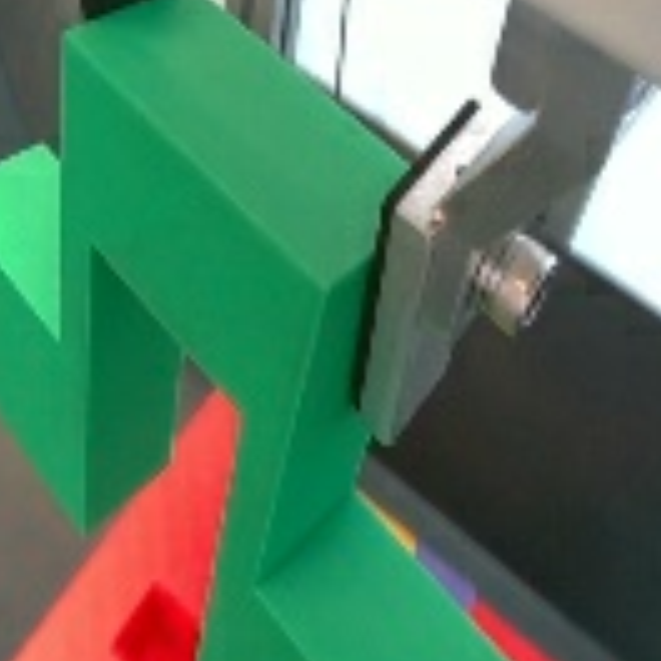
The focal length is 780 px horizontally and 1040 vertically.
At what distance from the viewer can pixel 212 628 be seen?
0.158m

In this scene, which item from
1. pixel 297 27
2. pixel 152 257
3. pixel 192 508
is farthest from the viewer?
pixel 297 27

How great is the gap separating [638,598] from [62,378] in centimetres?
37.6

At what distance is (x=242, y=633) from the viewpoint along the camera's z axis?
5.95 inches

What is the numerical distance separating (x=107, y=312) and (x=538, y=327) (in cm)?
31.3

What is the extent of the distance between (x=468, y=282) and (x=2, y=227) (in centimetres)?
12.4

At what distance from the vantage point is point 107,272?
0.157 m

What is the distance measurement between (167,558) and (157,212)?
28.6cm

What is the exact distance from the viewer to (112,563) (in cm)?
38.5

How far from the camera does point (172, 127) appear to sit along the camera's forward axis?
4.98 inches

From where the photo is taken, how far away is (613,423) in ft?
1.408

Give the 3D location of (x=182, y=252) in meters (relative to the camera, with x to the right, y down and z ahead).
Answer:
(-0.025, -0.010, 0.130)

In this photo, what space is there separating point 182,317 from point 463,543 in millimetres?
383

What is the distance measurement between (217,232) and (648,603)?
398 mm

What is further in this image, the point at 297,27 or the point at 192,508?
the point at 297,27

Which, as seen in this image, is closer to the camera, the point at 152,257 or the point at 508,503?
the point at 152,257

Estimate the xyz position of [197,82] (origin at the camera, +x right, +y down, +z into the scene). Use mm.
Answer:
(-23, -32, 137)

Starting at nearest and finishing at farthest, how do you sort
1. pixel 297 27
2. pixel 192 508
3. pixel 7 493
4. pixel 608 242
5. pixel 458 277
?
pixel 458 277 → pixel 192 508 → pixel 7 493 → pixel 608 242 → pixel 297 27

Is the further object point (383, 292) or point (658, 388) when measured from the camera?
point (658, 388)

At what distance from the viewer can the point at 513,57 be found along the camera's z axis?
107 millimetres

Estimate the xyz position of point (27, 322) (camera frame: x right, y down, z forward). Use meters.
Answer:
(-0.071, -0.002, 0.177)

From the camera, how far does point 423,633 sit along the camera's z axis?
0.152m

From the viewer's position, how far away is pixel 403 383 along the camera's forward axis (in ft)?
0.410
